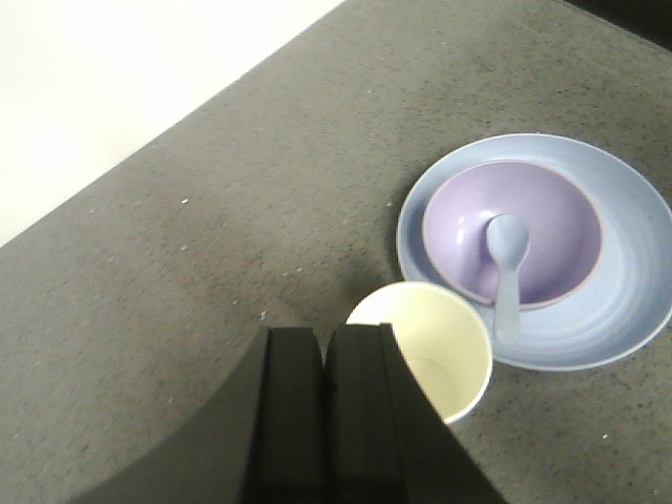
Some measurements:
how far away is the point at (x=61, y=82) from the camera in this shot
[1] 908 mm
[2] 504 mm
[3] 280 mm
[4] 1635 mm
[2]
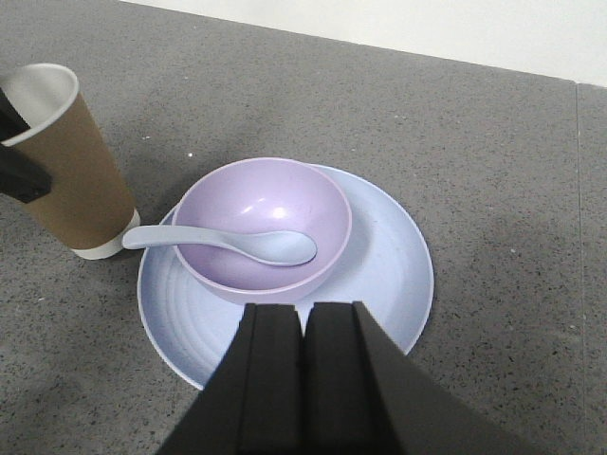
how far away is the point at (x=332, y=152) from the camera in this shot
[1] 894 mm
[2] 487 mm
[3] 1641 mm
[2]
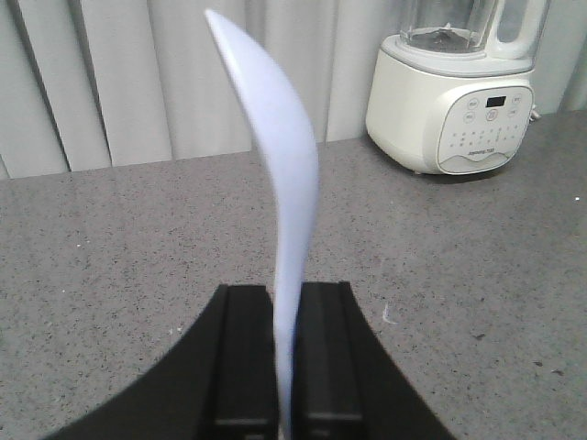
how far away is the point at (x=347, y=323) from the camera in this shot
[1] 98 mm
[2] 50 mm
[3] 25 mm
[1]
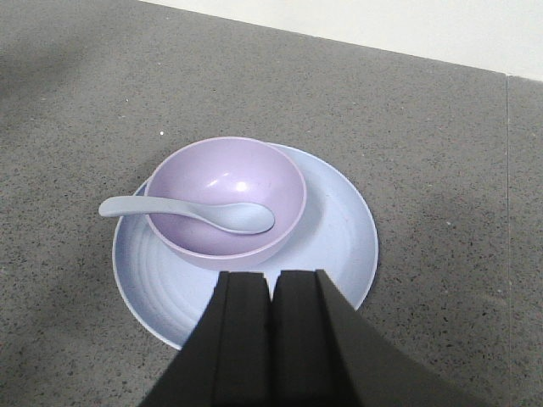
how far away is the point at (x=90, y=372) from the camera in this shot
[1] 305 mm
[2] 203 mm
[1]
